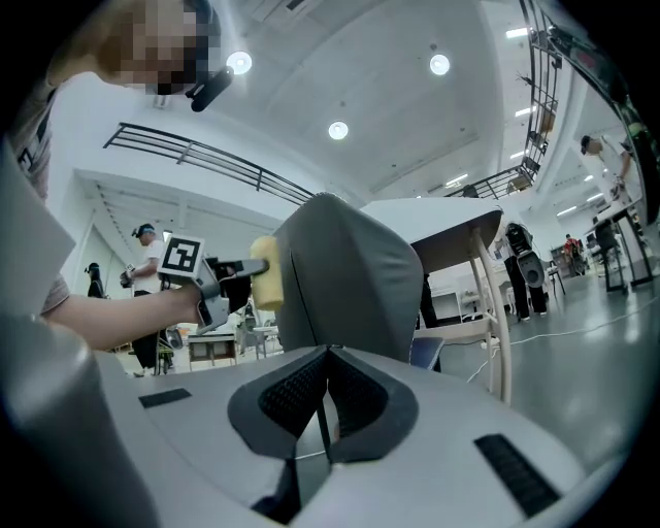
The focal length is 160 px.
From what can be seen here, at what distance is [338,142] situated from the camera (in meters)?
4.530

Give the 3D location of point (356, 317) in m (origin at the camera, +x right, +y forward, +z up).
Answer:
(0.043, 0.254, -0.082)

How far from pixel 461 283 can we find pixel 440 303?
59.4 centimetres

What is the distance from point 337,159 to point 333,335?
652.2 cm

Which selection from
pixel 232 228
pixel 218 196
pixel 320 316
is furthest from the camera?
pixel 232 228

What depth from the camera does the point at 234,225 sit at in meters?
3.013

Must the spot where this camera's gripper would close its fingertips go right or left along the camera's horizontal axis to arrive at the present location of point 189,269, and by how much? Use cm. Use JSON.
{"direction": "left", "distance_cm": 20.9}

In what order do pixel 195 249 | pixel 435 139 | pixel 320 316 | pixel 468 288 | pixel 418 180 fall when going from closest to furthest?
pixel 195 249 < pixel 320 316 < pixel 468 288 < pixel 435 139 < pixel 418 180

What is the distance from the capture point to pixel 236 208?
231.7cm

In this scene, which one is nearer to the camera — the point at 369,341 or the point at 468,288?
the point at 369,341

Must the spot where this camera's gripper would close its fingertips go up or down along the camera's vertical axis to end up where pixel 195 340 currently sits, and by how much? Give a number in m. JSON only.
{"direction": "down", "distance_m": 0.793}

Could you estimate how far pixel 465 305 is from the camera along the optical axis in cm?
236.0

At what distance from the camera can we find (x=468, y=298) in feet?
7.404

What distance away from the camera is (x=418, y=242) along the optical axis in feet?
1.295

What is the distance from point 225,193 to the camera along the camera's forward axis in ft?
6.831

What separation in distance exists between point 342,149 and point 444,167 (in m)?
4.853

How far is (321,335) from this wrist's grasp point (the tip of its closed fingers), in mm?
216

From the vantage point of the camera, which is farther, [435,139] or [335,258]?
[435,139]

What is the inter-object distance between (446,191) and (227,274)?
9372mm

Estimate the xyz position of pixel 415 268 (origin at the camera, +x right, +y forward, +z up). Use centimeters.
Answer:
(15.1, 25.8, 0.0)

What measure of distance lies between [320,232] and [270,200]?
288.4 centimetres

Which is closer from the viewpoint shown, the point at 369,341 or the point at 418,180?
the point at 369,341

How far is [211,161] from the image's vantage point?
215.9 cm

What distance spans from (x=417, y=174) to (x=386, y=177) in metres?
1.470

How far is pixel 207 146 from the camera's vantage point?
2.090 meters

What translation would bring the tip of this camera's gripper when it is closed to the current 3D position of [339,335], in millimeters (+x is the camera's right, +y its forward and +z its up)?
(24, 169, -71)

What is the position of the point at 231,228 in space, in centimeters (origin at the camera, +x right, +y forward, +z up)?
(-219.8, 308.4, 89.2)
